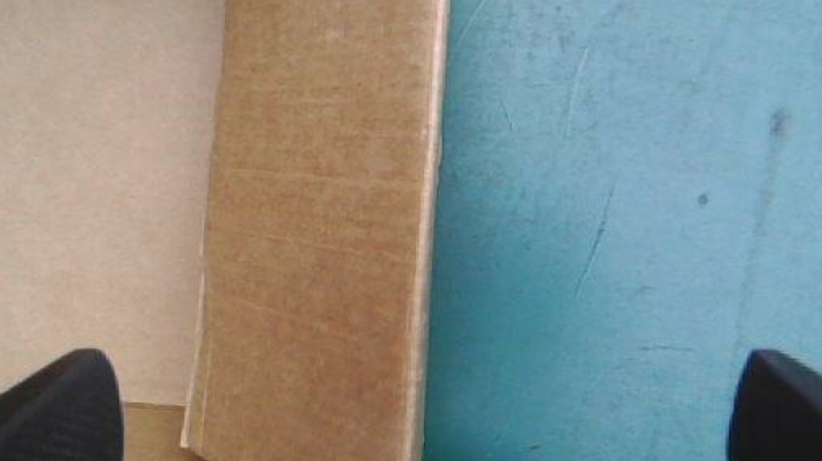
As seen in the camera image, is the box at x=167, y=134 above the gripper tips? Yes
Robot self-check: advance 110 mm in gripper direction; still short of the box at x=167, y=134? Yes
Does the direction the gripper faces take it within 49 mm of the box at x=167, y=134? No
